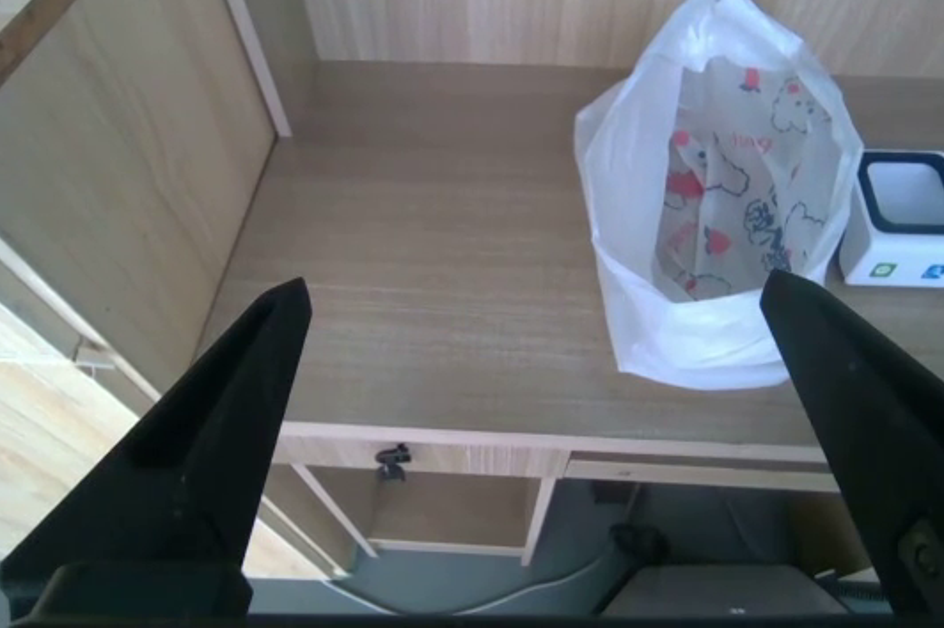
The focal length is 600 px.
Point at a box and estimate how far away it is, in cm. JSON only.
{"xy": [911, 240], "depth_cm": 47.0}
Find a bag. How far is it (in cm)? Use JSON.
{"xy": [717, 142], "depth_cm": 58.4}
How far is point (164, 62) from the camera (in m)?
0.41
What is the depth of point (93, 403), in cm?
39.7
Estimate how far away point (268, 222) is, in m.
0.55
